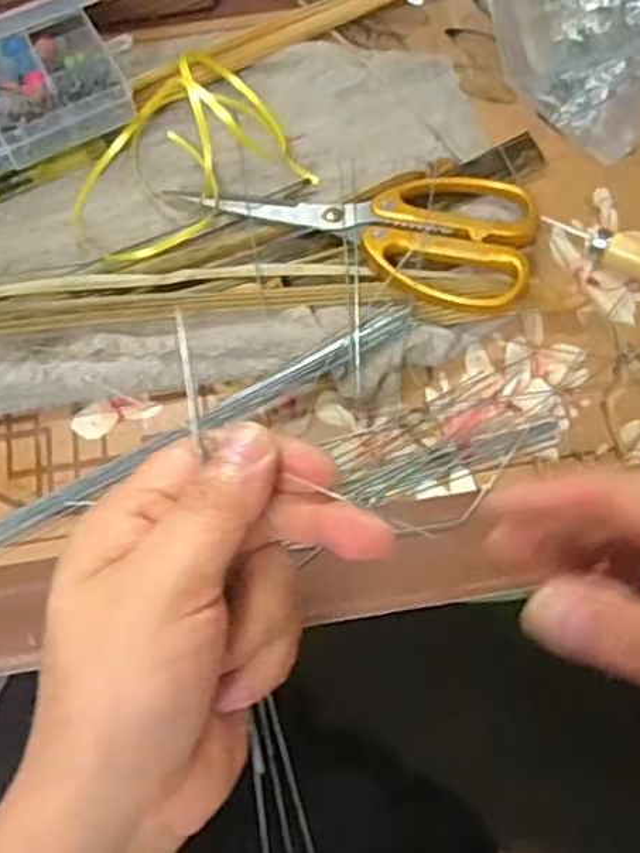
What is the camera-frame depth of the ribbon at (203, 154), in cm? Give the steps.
Opposite edges: (79, 230), (264, 101)
Real span parallel to the image plane ≈ 11.5 cm
Apparent span = √((264 − 79)² + (230 − 101)²) = 226 px
Focal length ≈ 810 px
Distance = focal length × real span / apparent span = 810 × 11.5 / 226 = 41.2 cm
